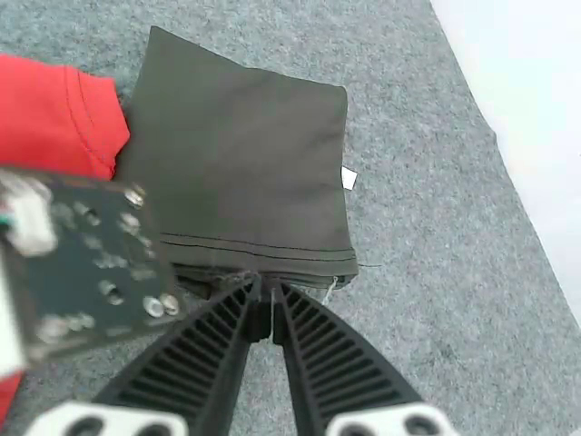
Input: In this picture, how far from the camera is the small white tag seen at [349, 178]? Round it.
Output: 30 cm
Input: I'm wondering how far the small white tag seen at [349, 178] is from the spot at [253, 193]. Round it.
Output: 8 cm
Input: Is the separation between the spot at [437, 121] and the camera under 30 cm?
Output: No
